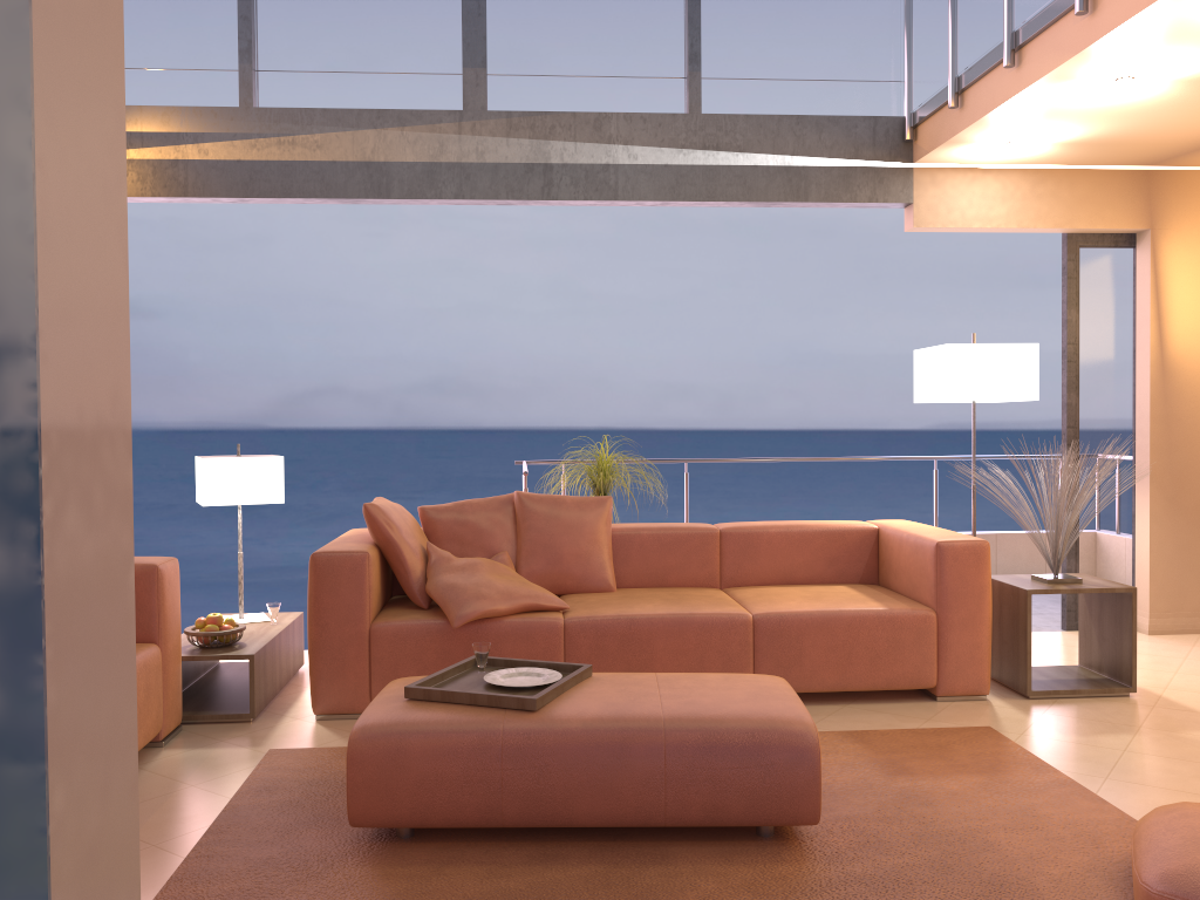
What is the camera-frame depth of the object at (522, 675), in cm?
317.9
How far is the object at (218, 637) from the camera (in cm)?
418.4
